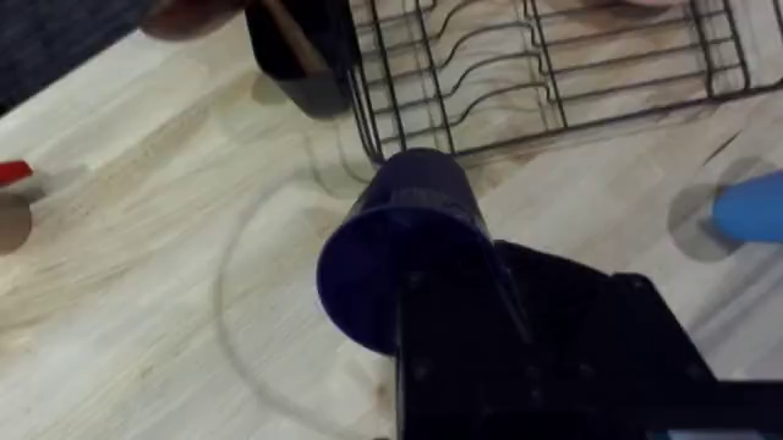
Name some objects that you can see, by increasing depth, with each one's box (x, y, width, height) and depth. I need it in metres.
1. wooden utensil: [261, 0, 67, 76]; 0.332 m
2. blue object: [713, 171, 70, 71]; 0.387 m
3. black wire dish rack: [347, 0, 436, 164]; 0.427 m

